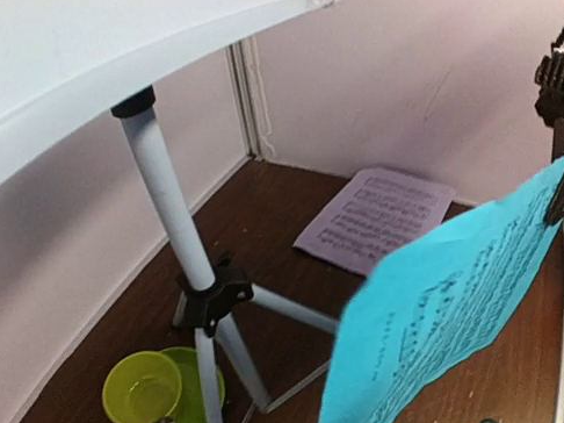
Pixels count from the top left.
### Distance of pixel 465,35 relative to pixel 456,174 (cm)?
approximately 29.0 centimeters

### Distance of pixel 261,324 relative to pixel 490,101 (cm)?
approximately 54.8 centimeters

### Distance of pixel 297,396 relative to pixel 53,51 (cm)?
approximately 47.2 centimeters

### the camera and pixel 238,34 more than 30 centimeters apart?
no

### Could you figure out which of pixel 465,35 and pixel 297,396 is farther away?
pixel 465,35

